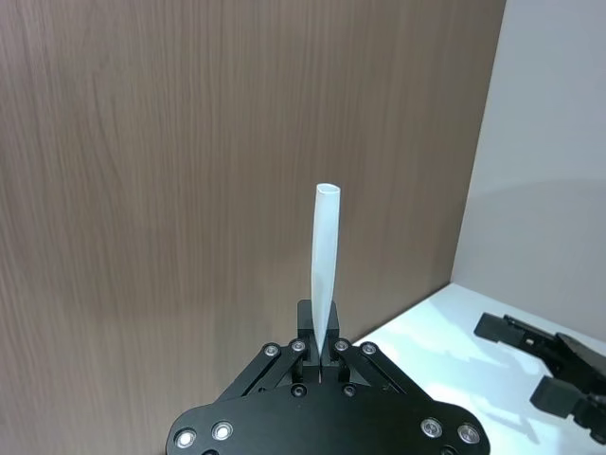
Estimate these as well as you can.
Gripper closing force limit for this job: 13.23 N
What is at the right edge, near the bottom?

Part of a black mechanical device

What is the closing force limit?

The closing force limit is 13.23 N.

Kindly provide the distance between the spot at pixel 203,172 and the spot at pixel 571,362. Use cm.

around 32.0 centimetres

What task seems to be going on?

A gripper seems to be holding or moving a thin white tube.

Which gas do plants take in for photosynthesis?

Carbon dioxide

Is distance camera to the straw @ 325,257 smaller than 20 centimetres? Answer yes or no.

yes

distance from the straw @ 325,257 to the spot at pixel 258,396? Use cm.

around 6.0 centimetres

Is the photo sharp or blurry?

The photo is mostly sharp, with clear detail on the gripper in front.

